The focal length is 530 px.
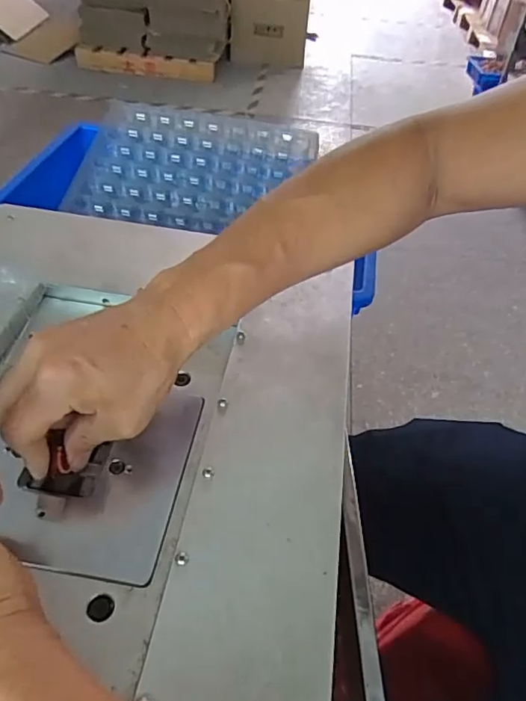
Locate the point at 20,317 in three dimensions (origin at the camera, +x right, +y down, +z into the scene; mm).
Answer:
(-184, -25, 402)

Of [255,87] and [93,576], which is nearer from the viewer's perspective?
[93,576]

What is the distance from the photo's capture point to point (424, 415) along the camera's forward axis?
52.55 inches

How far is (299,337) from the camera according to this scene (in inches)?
16.60

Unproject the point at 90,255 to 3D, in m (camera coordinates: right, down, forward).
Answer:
(-0.158, -0.087, 0.486)

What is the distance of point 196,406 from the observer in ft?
1.252

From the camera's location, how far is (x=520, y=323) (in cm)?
159.5

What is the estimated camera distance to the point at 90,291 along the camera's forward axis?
0.443m

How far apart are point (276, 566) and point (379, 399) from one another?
1101 millimetres

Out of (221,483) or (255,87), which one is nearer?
(221,483)

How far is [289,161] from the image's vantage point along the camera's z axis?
2.226 feet

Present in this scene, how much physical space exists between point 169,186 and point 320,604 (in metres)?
0.522

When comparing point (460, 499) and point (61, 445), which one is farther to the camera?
point (460, 499)

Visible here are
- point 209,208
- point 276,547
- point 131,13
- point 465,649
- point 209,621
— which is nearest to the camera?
point 209,621

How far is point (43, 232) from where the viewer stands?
48.8 cm

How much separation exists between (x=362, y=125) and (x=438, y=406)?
5.202 ft

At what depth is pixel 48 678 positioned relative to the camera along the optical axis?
207 mm

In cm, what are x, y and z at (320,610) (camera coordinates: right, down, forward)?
(3.0, 13.5, 27.6)

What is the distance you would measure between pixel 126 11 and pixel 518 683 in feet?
9.289

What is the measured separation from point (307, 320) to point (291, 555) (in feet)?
0.648

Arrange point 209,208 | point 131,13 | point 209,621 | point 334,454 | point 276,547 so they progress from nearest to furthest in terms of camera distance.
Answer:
1. point 209,621
2. point 276,547
3. point 334,454
4. point 209,208
5. point 131,13

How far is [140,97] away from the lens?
2.563 meters

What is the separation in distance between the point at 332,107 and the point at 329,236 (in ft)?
7.808
